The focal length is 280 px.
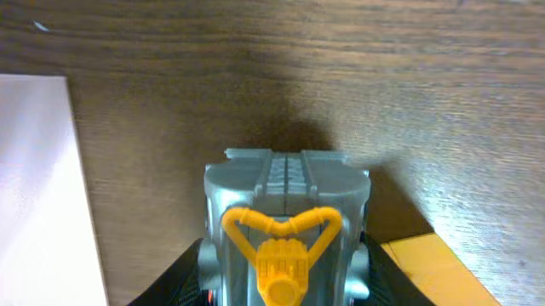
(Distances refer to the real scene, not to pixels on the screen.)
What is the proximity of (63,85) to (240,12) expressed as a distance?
91 millimetres

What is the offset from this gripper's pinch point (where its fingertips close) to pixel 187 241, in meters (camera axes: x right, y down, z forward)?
(-0.046, 0.016, 0.061)

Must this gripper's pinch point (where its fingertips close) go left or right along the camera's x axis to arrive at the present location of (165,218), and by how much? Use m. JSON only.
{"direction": "left", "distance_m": 0.058}

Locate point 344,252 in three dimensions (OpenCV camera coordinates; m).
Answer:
(0.020, 0.027, 0.074)

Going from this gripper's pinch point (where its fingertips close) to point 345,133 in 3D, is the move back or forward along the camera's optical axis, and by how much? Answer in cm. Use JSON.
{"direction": "forward", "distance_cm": 3.6}

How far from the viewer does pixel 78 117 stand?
0.459ft

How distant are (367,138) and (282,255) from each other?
0.277 ft

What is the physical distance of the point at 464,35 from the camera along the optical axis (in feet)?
0.380

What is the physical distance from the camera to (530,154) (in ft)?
0.417

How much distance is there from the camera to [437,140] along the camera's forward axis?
5.05 inches

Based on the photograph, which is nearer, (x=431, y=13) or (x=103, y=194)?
(x=431, y=13)

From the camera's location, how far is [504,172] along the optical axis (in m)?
0.130

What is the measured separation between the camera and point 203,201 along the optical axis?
14.7cm

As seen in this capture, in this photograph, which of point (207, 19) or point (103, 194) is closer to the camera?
point (207, 19)

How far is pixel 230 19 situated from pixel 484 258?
175mm

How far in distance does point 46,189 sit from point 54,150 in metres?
0.018

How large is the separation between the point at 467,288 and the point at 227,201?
10.2 cm

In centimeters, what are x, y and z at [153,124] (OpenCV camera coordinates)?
(-5.8, -1.4, 13.8)

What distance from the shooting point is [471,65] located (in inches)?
4.67

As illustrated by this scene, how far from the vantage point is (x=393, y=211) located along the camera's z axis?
140mm

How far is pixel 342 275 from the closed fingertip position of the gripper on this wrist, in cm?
2.8

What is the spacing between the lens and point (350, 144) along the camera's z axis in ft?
0.434

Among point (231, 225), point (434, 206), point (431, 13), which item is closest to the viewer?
point (231, 225)

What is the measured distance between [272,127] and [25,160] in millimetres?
105

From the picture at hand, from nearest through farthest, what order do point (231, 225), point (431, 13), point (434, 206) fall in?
point (231, 225), point (431, 13), point (434, 206)

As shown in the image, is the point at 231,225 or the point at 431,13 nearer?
the point at 231,225

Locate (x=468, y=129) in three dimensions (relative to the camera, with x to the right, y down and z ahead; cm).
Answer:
(9.1, -1.0, 12.6)
